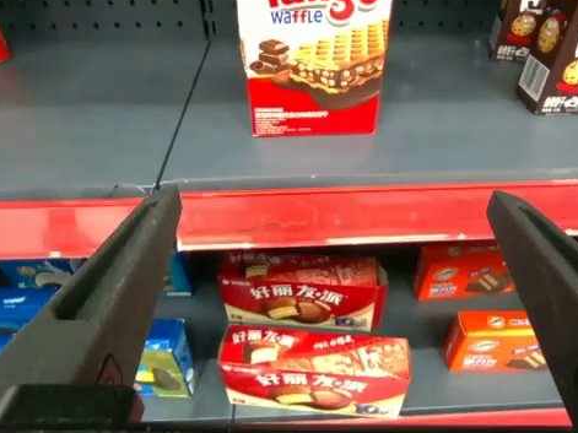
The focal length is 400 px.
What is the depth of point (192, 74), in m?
0.420
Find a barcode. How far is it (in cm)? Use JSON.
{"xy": [535, 72], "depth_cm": 34.4}
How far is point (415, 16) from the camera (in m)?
0.497
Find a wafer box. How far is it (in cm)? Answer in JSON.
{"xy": [491, 345], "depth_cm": 56.6}
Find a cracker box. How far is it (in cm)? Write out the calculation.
Position in the image: (325, 372)
Endpoints: (219, 363), (409, 379)
Size in pixels = √((409 − 219)² + (379 − 363)²) = 191 px
Real size ≈ 23.9 cm
Depth = focal length × real size ÷ size in pixels = 400 × 23.9 ÷ 191 = 50.1 cm
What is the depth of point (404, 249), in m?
0.767
